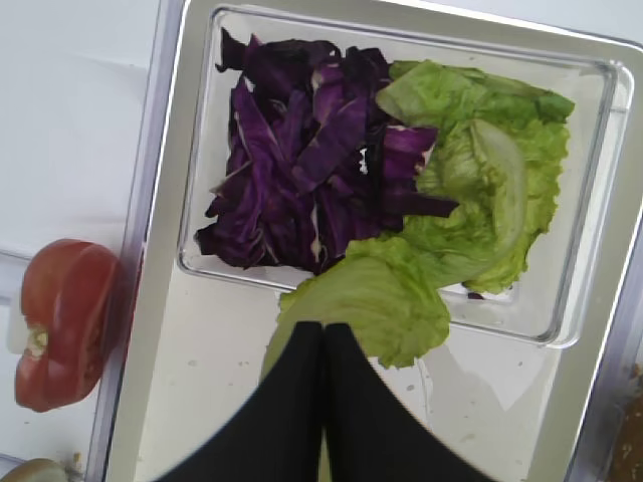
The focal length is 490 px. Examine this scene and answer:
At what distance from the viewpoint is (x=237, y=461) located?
6.5 centimetres

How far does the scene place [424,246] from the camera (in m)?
0.266

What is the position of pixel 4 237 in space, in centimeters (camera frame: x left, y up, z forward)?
(20.0, -0.7, 31.0)

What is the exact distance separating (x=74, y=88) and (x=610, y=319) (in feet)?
1.086

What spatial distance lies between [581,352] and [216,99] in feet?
0.814

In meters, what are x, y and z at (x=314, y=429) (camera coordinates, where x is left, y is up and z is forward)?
(0.002, -0.038, 0.092)

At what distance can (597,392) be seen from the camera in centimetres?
27.5

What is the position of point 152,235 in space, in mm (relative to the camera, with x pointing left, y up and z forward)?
(98, -6, 281)

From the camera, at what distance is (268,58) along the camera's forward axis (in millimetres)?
251

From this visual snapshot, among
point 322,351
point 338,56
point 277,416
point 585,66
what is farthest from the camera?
point 338,56

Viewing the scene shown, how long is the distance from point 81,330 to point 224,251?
0.255 feet

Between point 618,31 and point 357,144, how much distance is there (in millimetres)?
153

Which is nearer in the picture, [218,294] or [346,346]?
[346,346]

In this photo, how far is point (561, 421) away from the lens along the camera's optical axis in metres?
0.276

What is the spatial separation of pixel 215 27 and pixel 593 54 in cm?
19.9

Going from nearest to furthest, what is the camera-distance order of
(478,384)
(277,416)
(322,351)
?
1. (277,416)
2. (322,351)
3. (478,384)

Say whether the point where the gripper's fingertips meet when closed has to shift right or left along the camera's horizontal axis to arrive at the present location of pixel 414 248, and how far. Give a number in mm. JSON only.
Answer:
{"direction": "right", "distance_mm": 50}

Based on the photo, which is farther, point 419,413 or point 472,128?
point 419,413

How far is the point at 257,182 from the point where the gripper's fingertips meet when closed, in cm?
16.0

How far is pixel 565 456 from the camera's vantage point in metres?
0.271

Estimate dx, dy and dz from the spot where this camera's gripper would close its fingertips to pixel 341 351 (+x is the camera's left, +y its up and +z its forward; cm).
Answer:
(-0.4, 0.7, -2.0)

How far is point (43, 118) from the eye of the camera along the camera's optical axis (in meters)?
0.300

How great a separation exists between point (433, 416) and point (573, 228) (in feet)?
0.443

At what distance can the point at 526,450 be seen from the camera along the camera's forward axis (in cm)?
28.9

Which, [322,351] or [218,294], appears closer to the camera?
[322,351]

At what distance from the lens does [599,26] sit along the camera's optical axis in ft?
0.870

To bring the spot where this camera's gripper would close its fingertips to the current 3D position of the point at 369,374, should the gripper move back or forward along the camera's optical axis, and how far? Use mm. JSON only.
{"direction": "back", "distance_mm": 28}
